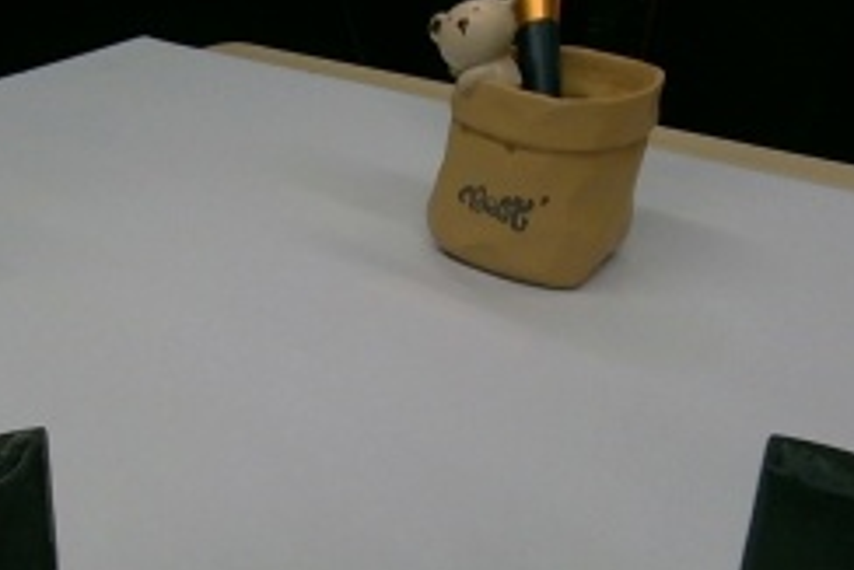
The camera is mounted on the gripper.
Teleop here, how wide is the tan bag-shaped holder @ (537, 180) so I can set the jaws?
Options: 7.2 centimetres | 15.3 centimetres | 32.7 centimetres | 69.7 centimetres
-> 7.2 centimetres
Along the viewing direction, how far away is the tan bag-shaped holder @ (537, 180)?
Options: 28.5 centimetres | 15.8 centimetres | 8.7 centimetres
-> 28.5 centimetres
